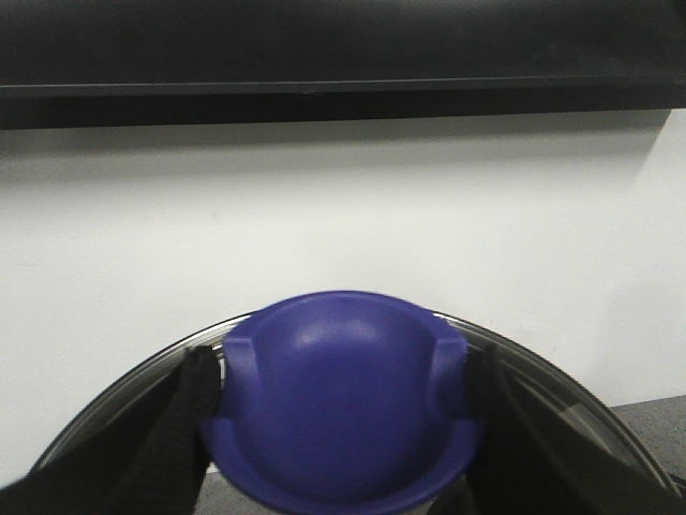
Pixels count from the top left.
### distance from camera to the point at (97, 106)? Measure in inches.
approx. 11.1 in

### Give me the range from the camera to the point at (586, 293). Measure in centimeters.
approx. 47.7 cm

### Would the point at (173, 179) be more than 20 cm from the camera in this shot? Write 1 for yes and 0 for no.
1

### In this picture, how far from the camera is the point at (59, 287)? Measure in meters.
approx. 0.373 m

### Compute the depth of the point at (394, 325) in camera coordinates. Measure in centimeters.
approx. 13.2 cm

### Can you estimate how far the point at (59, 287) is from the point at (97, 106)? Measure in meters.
approx. 0.154 m

